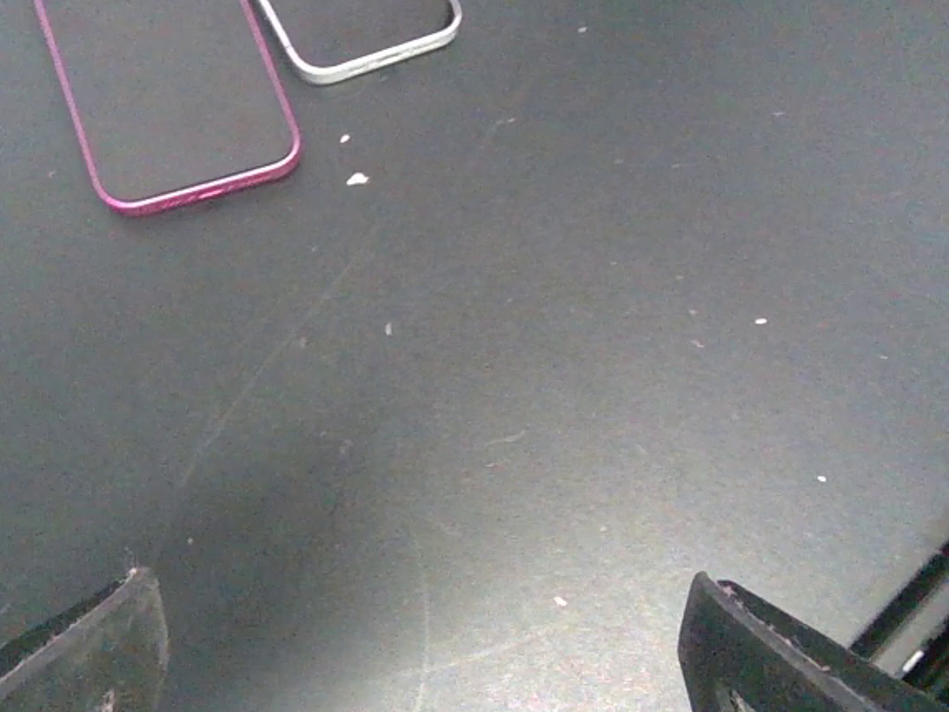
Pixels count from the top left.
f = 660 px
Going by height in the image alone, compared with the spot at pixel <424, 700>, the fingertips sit higher.
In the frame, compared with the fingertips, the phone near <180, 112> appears higher.
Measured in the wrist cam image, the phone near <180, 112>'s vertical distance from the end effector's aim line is 61 mm up.
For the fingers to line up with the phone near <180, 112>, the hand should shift 88 mm to the left.
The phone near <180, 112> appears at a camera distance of 229 mm.
